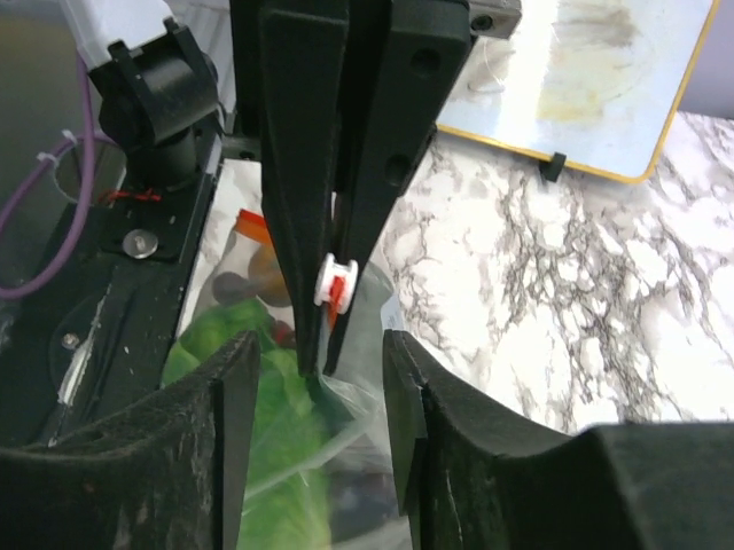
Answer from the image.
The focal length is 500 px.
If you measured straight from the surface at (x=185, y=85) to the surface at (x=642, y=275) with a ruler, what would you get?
47.1 centimetres
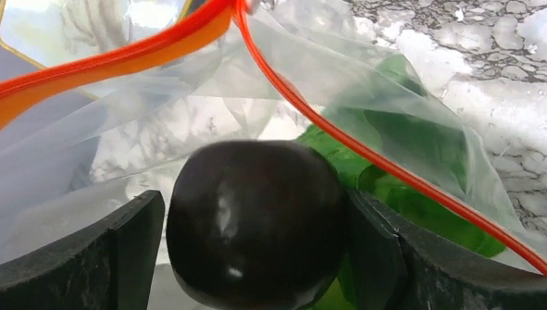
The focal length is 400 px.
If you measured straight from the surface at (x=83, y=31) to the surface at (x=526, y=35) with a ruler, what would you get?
47.1 centimetres
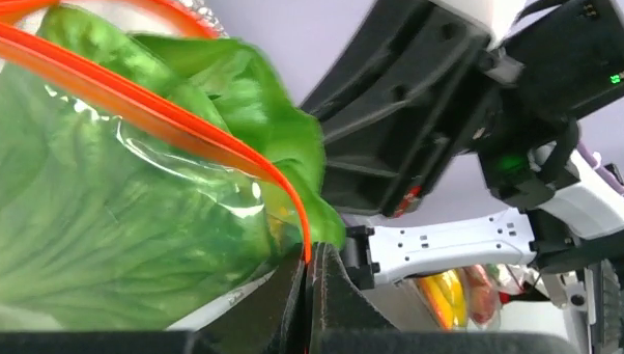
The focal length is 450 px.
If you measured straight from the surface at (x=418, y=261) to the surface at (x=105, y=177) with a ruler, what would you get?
45.5 centimetres
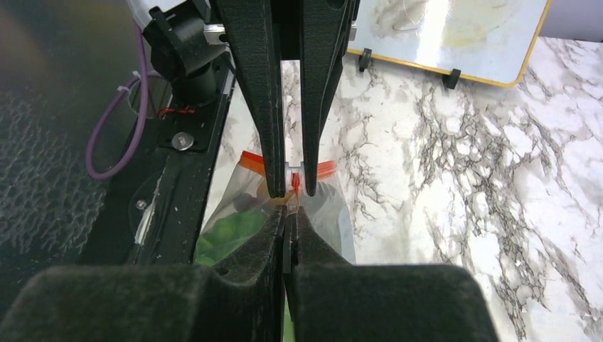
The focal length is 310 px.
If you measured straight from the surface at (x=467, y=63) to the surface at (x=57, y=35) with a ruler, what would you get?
68.4 centimetres
